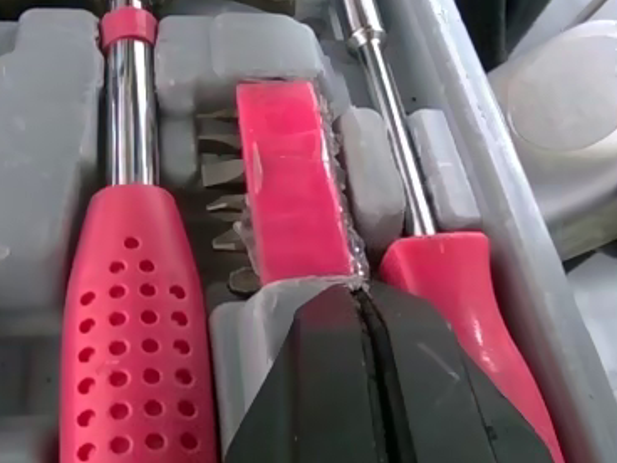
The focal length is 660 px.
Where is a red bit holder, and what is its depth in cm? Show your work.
Position in the image: (285, 195)
Edges: (246, 185), (335, 174)
Apparent size = √((335 − 246)² + (185 − 174)²) = 90 px
True size ≈ 1.6 cm
Distance from the camera = focal length × true size / apparent size = 660 × 1.6 / 90 = 11.7 cm
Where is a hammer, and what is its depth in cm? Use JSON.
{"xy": [129, 341], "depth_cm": 9.4}
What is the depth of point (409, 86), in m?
0.147
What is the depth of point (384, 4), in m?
0.160
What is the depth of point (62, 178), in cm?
11.2
